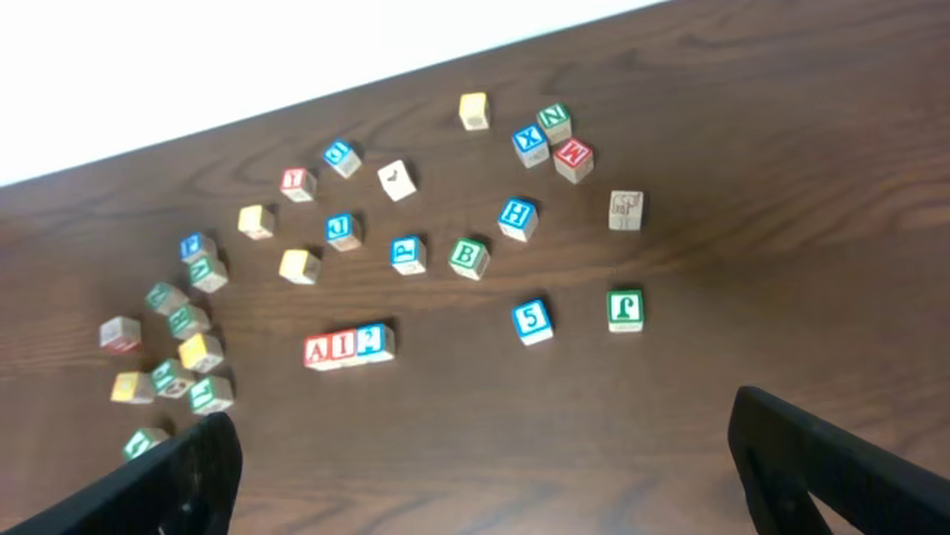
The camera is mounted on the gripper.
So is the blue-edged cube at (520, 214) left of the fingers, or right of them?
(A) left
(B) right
B

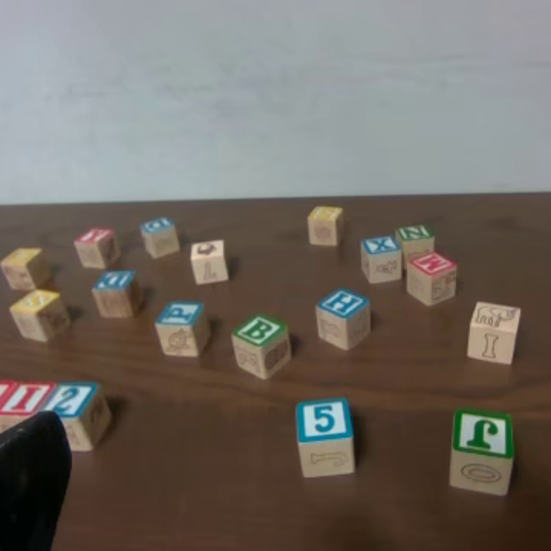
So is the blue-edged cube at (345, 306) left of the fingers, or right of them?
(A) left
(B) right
B

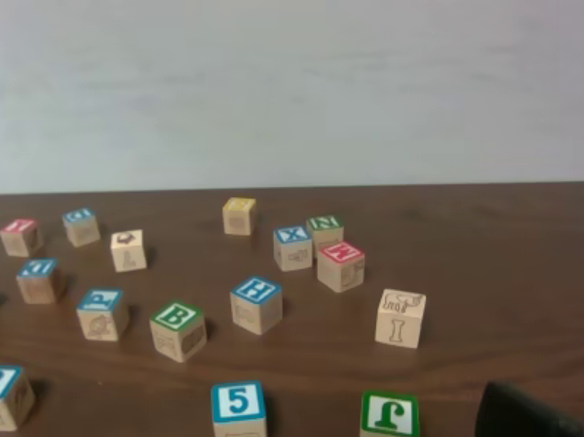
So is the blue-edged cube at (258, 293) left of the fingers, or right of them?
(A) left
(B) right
B

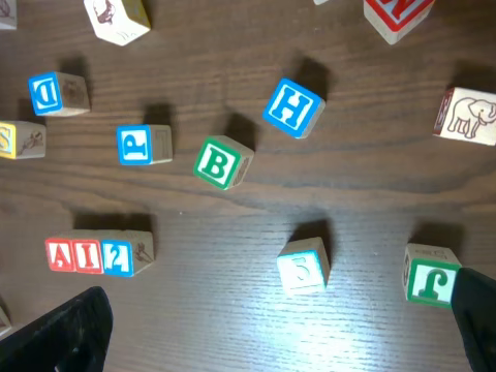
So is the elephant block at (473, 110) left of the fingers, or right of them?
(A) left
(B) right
B

